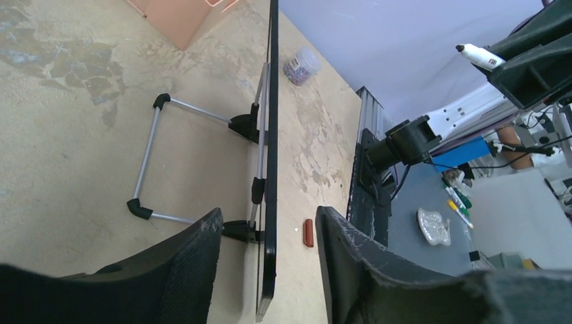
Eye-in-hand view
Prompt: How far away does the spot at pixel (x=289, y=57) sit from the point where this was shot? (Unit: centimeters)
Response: It's 64.5 cm away.

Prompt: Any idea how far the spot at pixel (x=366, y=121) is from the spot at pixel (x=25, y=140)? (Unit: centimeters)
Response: My estimate is 68.3 cm.

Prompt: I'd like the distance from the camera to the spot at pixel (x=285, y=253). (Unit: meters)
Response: About 0.392 m.

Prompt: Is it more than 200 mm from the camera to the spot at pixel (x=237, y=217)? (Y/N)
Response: Y.

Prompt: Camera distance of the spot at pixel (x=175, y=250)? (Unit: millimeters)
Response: The spot at pixel (x=175, y=250) sits about 87 mm away.

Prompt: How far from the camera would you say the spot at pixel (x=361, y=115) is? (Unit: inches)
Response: Estimated at 30.5 in.

